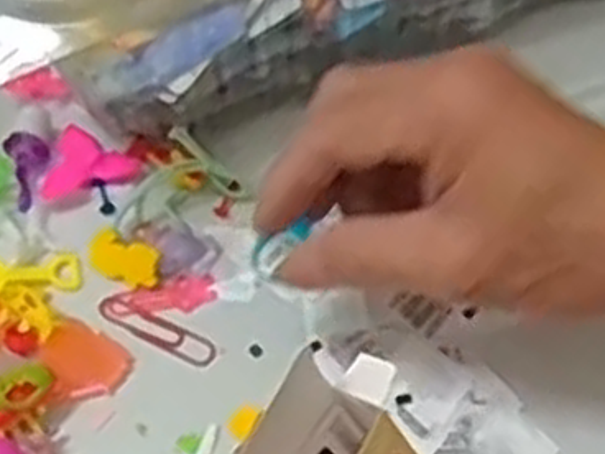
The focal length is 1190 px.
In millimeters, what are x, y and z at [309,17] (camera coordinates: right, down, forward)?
(3, -78, 447)

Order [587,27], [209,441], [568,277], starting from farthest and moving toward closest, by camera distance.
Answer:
[587,27], [209,441], [568,277]

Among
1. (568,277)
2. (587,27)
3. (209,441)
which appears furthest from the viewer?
(587,27)

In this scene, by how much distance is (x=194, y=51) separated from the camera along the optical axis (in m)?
0.441

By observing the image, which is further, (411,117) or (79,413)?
(79,413)

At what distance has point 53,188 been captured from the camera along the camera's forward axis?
476 millimetres

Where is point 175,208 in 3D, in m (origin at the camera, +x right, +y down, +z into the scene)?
(-0.051, -0.007, 0.473)

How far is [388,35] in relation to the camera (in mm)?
485

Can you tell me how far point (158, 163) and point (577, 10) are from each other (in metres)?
0.190

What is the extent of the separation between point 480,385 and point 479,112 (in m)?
0.119

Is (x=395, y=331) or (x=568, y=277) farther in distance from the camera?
(x=395, y=331)

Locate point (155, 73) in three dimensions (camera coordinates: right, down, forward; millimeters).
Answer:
(-55, -57, 445)

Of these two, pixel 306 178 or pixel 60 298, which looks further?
pixel 60 298

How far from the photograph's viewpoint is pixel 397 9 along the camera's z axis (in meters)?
0.461

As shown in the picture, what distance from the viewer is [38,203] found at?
1.558ft

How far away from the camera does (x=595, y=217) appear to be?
0.344 meters

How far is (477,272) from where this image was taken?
1.165 feet

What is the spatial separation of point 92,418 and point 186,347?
4.3 cm

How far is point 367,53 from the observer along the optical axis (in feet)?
1.576

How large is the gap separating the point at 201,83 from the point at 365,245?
4.53 inches

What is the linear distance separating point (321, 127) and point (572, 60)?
17.2 centimetres

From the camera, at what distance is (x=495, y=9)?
489 mm

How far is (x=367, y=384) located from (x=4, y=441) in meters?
0.153
